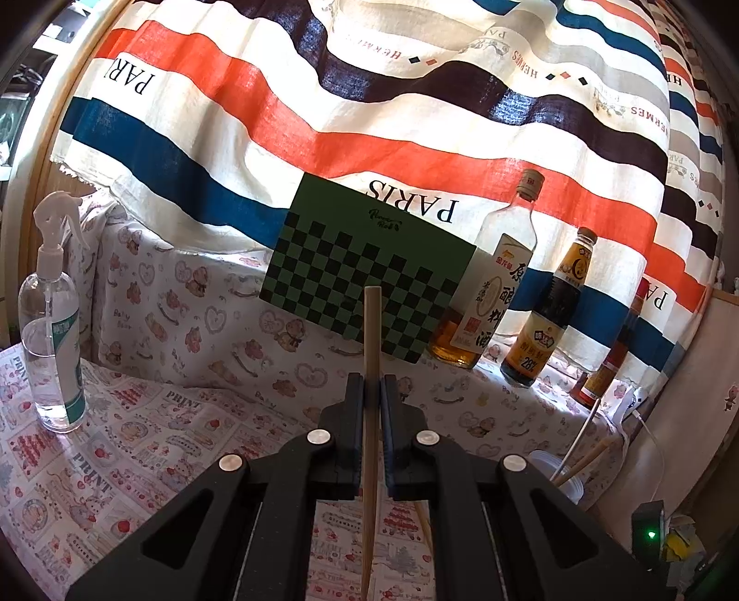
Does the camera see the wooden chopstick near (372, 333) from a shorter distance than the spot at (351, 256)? Yes
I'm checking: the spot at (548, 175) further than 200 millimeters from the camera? Yes
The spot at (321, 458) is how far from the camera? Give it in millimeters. Roughly 72 millimeters.
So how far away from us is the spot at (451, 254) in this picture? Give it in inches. It's roughly 9.8 inches from the lens.
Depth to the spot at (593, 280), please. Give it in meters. 0.307 meters.
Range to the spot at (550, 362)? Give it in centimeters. Maybe 44.0 centimeters.
